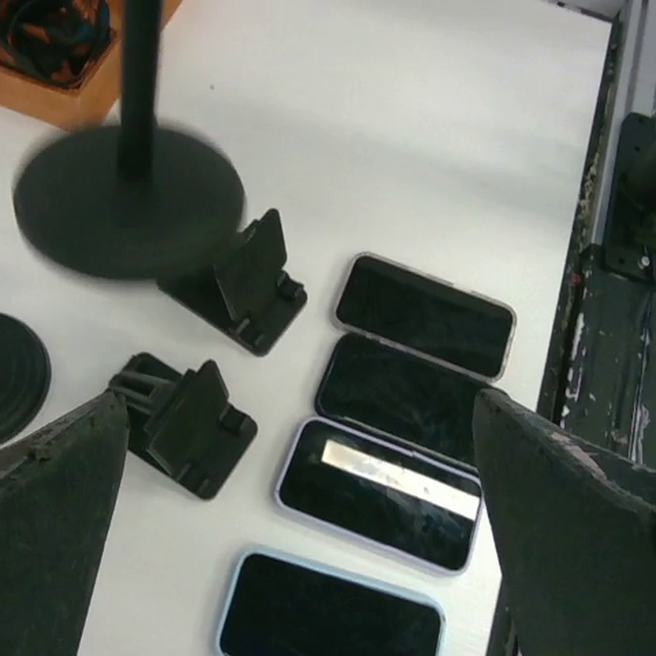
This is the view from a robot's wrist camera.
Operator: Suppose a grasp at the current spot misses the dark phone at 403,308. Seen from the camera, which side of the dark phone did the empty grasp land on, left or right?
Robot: left
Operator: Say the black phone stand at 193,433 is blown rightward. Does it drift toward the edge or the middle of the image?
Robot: the middle
